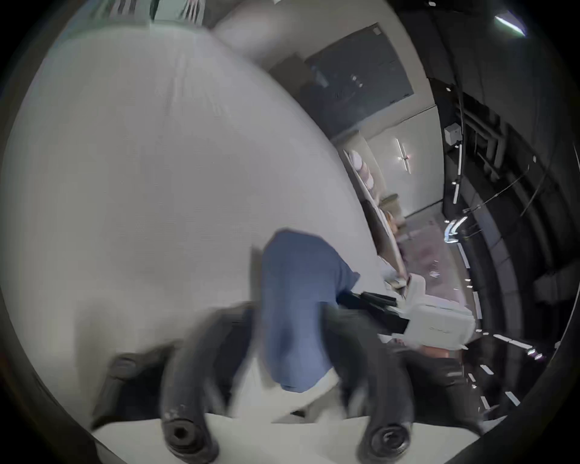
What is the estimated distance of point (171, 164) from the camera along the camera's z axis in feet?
0.438

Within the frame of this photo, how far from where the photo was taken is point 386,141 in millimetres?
2827

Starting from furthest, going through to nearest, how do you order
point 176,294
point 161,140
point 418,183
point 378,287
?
point 418,183 > point 378,287 > point 161,140 > point 176,294

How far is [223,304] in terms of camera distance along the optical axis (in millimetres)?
130

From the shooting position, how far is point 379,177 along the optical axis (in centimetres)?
340.0

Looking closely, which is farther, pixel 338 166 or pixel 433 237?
pixel 433 237

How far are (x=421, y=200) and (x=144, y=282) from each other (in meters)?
6.107

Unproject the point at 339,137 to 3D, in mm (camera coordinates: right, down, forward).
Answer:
(915, -1776, 2844)

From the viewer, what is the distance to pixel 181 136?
0.501 feet

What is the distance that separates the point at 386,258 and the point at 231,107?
7.430 feet

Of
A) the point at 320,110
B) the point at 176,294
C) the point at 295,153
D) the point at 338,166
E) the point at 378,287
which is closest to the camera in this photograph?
the point at 176,294

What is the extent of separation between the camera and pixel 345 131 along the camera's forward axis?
2731 mm

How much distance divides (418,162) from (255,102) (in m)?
4.438

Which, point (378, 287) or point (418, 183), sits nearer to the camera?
point (378, 287)

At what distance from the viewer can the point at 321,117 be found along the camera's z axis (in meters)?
2.510

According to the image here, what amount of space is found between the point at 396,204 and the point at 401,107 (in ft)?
9.295

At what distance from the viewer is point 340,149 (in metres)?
2.772

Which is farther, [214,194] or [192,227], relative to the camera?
[214,194]

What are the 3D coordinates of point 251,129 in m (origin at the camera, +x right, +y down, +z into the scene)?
(-0.076, -0.199, 0.291)

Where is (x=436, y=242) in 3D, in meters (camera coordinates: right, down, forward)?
(5.879, 0.438, 5.249)

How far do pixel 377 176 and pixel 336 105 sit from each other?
179.3 centimetres

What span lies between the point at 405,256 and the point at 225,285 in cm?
811.6

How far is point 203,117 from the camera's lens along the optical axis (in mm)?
193
